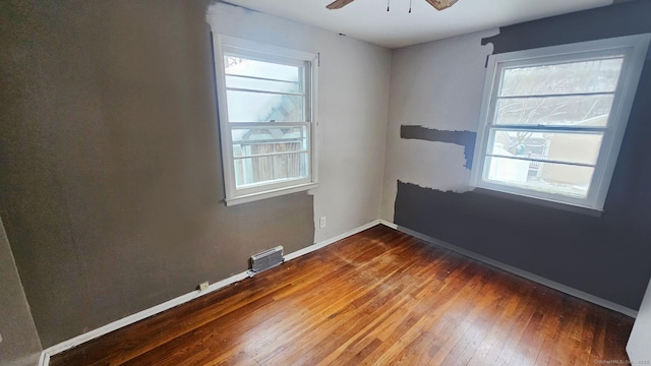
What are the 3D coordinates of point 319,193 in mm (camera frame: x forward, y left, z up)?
(2898, 61, -117)

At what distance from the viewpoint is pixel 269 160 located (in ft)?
8.03

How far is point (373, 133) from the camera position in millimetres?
3301

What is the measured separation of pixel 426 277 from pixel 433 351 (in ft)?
2.82

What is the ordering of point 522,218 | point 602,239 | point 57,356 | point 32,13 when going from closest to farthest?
point 32,13, point 57,356, point 602,239, point 522,218

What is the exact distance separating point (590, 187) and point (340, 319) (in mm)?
2212

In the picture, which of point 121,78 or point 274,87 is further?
point 274,87

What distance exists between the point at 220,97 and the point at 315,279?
176cm

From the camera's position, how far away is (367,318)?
1.98m

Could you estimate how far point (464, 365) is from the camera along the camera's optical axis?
1608 mm

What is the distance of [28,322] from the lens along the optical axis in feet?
4.95

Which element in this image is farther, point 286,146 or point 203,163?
point 286,146

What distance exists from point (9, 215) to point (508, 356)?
3008 millimetres

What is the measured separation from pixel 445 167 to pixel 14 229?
3.39 metres

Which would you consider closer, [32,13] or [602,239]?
[32,13]

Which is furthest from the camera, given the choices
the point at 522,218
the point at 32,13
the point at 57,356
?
the point at 522,218

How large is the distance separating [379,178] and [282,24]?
215 cm

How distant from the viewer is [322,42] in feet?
8.34

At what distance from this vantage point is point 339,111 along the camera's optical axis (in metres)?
2.84

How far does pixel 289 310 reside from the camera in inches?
80.8

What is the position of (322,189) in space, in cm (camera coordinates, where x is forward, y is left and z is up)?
(292, 3, -7)

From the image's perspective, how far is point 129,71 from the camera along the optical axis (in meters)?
1.64

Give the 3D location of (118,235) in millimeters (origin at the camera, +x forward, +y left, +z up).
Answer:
(1761, 1376, -348)
